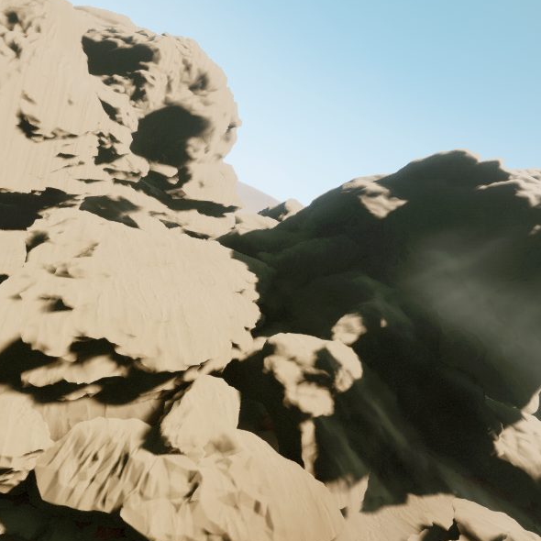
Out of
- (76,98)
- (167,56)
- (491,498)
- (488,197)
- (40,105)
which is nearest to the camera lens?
(491,498)

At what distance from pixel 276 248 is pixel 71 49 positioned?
176 ft

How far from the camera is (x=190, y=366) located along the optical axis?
25444mm

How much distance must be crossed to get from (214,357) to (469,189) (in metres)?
43.1

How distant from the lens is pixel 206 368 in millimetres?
26922

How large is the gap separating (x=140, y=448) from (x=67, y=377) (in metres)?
7.97

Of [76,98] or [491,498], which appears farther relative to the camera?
[76,98]

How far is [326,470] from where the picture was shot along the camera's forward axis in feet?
76.8

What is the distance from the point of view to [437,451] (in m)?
31.4

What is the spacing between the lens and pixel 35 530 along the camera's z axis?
743 inches

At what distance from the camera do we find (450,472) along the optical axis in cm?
3103

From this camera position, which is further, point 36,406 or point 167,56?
point 167,56

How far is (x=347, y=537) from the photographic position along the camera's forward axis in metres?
21.6

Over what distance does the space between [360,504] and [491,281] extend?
28518 mm

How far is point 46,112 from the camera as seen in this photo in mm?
47679

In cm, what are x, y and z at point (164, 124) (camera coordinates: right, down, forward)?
(-2596, -3605, 7270)

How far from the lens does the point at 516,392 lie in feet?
98.6

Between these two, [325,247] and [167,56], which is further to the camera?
[167,56]

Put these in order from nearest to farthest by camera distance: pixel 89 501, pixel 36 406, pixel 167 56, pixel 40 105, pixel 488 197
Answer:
1. pixel 89 501
2. pixel 36 406
3. pixel 488 197
4. pixel 40 105
5. pixel 167 56

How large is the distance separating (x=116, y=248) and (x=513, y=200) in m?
50.8

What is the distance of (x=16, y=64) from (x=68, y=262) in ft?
126

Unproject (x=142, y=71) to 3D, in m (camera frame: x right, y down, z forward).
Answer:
(-26.24, -40.92, 60.81)

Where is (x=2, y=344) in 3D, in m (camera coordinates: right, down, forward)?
(-20.07, 5.53, 22.62)
